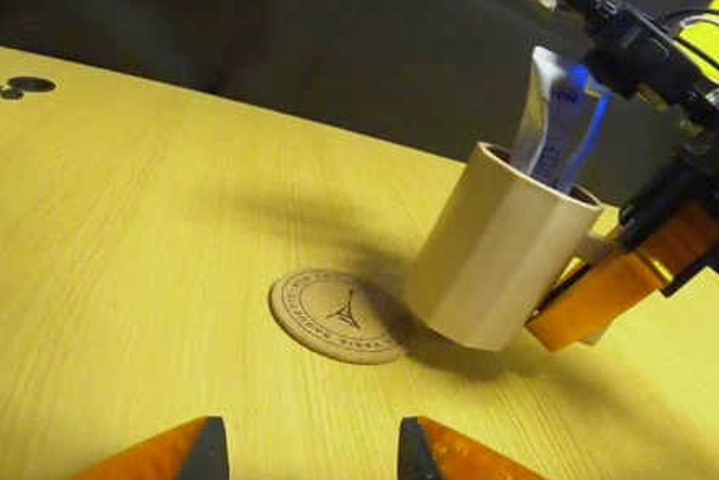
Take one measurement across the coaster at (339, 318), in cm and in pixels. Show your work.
Real size: about 8.8 cm
Edges: (272, 286), (402, 344)
Size in the image = sqrt((402 - 272)^2 + (344 - 286)^2) = 142 px
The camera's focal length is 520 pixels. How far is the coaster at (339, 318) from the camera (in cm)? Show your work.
Depth = focal length * real size / size in the image = 520 * 8.8 / 142 = 32.2 cm
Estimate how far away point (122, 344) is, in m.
0.223
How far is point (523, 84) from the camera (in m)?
0.660
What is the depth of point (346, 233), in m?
0.428
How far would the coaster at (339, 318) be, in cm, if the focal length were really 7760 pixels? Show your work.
Depth = focal length * real size / size in the image = 7760 * 8.8 / 142 = 480.9 cm
